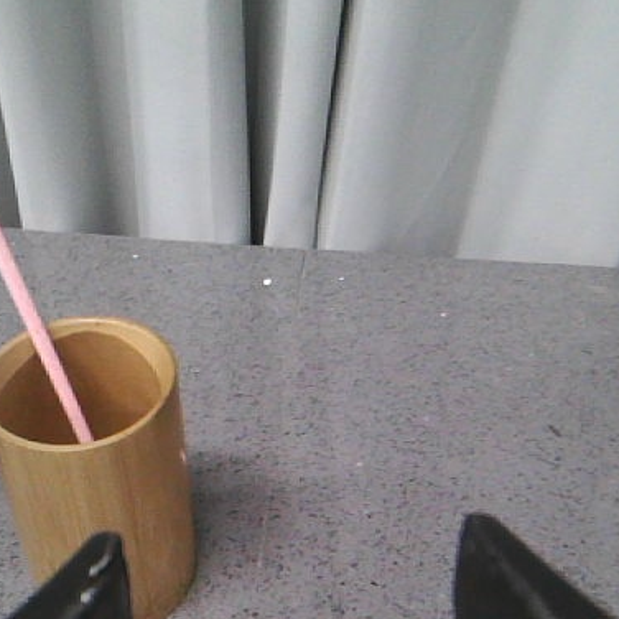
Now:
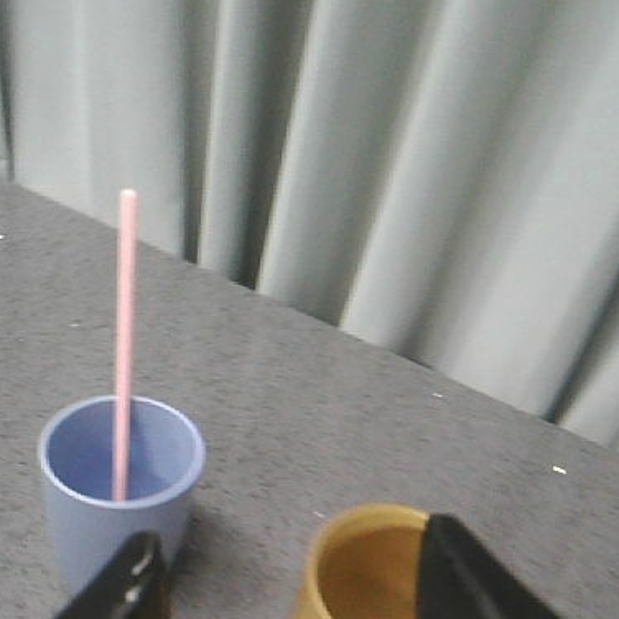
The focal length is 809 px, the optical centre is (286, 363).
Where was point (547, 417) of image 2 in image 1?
[248, 242]
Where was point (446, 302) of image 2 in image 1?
[114, 163]
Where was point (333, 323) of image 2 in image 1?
[19, 227]
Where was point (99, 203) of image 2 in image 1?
out of view
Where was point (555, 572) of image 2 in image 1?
[275, 367]
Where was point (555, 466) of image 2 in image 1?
[261, 280]
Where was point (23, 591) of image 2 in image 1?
out of view
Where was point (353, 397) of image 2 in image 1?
[46, 285]
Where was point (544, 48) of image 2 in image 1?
out of view
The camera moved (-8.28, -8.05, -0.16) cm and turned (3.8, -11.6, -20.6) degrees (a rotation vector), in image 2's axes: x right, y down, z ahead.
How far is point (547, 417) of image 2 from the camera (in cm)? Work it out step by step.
Match in image 1: (248, 242)
Lens distortion: small
With the camera's turn undone = (248, 242) rotated by (-3.8, 11.6, 20.6) degrees = (445, 318)
Parallax in x = 445 - 547 = -102 px
Pixels from centre = 445 - 286 = 159 px
Depth = (focal length * move right - pixels from centre * move ahead) / parallax = (809 * (-8.28) - 159 * (-0.16)) / (-102) = (-6698.52 - (-25.44)) / (-102) = -6673.08 / (-102) = 65.4 cm
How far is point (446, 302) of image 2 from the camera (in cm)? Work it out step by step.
Match in image 1: (114, 163)
Lens distortion: small
With the camera's turn undone = (114, 163) rotated by (-3.8, 11.6, 20.6) degrees = (347, 203)
Parallax in x = 347 - 446 = -99 px
Pixels from centre = 347 - 286 = 61 px
Depth = (focal length * move right - pixels from centre * move ahead) / parallax = (809 * (-8.28) - 61 * (-0.16)) / (-99) = (-6698.52 - (-9.76)) / (-99) = -6688.76 / (-99) = 67.6 cm
